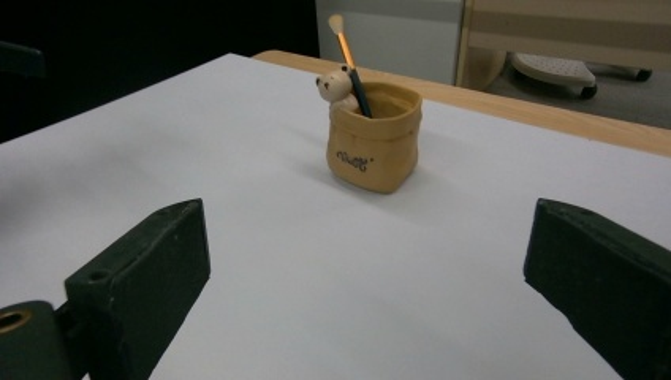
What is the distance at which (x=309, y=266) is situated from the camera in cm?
25.4

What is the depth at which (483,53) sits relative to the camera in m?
1.583

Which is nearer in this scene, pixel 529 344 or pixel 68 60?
pixel 529 344

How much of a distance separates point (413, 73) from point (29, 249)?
1556 mm

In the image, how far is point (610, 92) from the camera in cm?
162.3

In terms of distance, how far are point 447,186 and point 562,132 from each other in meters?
0.192

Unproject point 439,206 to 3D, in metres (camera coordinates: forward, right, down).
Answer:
(0.289, 0.087, 0.014)

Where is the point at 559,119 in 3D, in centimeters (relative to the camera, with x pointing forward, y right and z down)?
(41.2, 27.1, -8.5)

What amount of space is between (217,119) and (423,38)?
4.186 feet

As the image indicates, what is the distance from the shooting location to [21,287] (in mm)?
265

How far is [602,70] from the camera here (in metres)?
1.761

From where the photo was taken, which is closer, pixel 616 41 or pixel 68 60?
pixel 68 60

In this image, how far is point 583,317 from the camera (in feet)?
0.252

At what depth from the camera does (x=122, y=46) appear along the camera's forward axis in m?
1.051

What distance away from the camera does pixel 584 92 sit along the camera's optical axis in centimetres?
160.5

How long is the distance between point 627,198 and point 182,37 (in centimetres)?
131.1

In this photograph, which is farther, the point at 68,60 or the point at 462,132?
the point at 68,60
